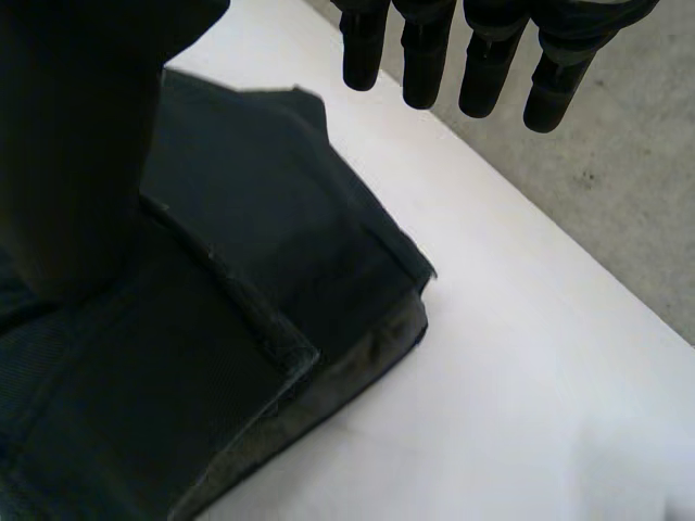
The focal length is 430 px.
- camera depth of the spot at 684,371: 49.3 cm
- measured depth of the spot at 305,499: 21.1 cm
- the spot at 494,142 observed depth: 64.0 cm
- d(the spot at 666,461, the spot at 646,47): 44.8 cm
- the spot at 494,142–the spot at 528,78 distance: 9.6 cm
